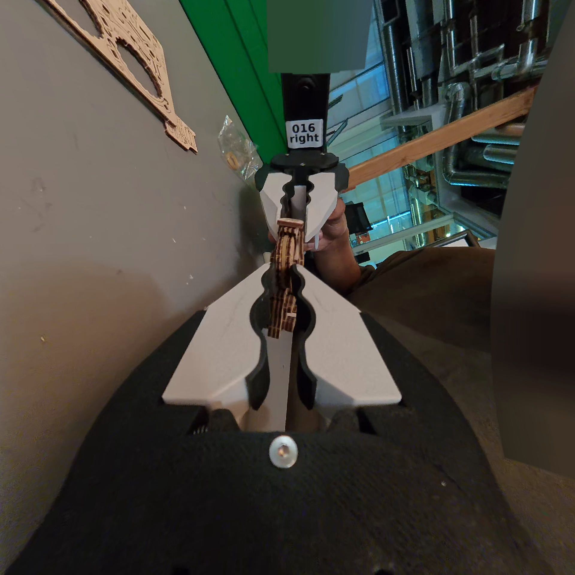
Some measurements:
Which is at a greater distance from the camera, the point at (134,257) or the point at (463,148)? Reply in plain English.
Probably the point at (463,148).
Which object has the greater depth, the point at (450,310) or the point at (266,332)? Reply in plain English.
The point at (450,310) is further.
depth of the point at (2,112)
Reply in plain English.
Around 0.09 meters.
Can you tell if the point at (423,14) is closer to the camera than the point at (187,160)?
No
